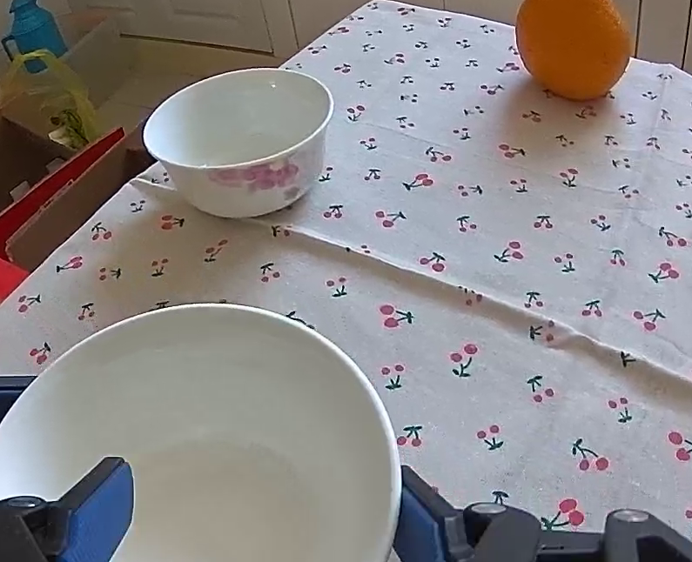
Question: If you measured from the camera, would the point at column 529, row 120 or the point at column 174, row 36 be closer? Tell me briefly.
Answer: Should be the point at column 529, row 120.

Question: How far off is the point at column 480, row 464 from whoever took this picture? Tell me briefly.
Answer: Around 0.254 m.

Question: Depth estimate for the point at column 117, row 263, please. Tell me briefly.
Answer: 0.361 m.

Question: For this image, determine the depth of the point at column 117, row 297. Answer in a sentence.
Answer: The point at column 117, row 297 sits about 0.343 m away.

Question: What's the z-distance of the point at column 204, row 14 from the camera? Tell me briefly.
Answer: Roughly 1.503 m.

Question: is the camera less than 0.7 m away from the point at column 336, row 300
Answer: Yes.

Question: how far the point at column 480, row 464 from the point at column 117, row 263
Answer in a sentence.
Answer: It comes to 0.233 m.

